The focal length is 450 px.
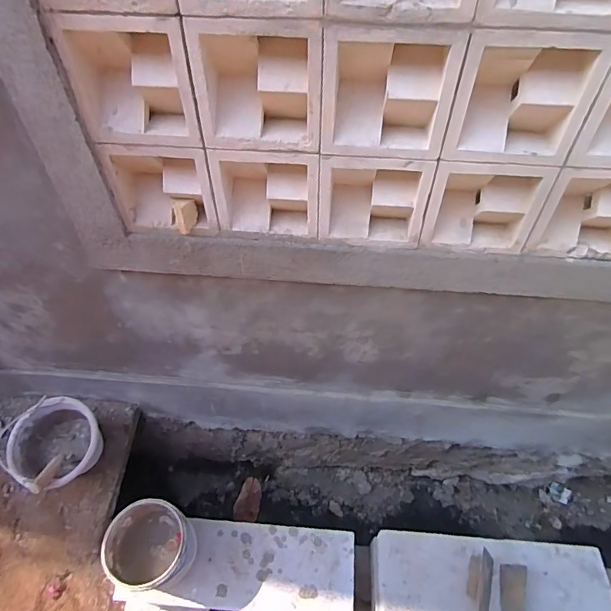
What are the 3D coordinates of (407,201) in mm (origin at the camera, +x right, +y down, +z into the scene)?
(188, -191, 833)

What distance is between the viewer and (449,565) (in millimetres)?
1110

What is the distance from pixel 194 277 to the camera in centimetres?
101.2

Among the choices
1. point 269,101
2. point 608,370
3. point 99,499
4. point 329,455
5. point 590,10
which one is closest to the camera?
point 590,10

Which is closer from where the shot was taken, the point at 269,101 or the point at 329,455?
the point at 269,101

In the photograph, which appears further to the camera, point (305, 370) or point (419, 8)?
point (305, 370)

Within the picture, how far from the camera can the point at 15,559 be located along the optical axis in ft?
3.91

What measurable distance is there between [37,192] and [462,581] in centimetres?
127.3

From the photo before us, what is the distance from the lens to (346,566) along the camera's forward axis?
1.11 m

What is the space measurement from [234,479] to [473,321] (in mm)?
1116

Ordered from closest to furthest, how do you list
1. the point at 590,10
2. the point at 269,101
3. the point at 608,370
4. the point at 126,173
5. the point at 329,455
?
the point at 590,10
the point at 269,101
the point at 126,173
the point at 608,370
the point at 329,455

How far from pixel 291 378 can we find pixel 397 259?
522mm

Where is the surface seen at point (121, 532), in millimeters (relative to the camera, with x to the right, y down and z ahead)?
(-434, 537, 1067)

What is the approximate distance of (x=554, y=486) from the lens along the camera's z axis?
64.57 inches

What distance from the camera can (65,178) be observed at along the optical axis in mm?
814

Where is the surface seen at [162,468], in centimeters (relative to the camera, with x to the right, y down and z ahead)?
(-51.8, 59.1, 163.9)

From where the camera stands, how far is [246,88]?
740mm

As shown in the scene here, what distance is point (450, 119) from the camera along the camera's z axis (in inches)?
27.55

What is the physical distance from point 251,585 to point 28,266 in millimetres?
915

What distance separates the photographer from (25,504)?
1.25 m

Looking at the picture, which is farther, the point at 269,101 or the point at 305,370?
the point at 305,370

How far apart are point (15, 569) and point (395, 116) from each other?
4.671ft

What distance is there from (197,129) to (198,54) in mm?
114
